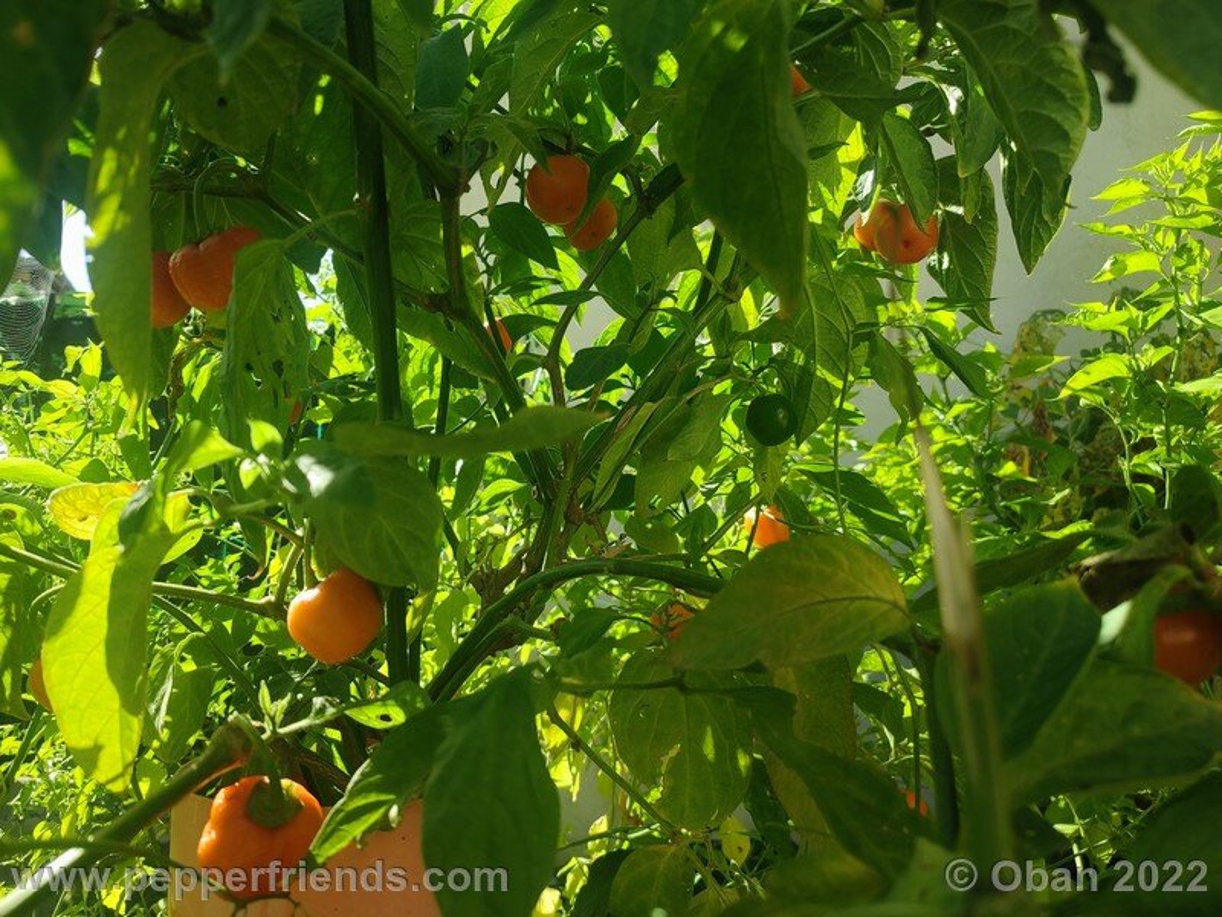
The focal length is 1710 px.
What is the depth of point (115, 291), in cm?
39.7
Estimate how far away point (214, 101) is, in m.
0.486
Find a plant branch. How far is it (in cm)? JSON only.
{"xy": [541, 583], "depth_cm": 52.7}
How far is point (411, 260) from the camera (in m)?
0.592
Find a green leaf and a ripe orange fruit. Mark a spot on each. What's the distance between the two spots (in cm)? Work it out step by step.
Green leaf: pixel (129, 194), depth ≈ 39.3 cm
Ripe orange fruit: pixel (254, 836), depth ≈ 51.6 cm
Gap across the image ≈ 17.5 cm
Depth gap = 51.6 − 39.3 = 12.3 cm
Straight-line distance = √(gap across the image² + depth gap²) = √(17.5² + 12.3²) = 21.4 cm
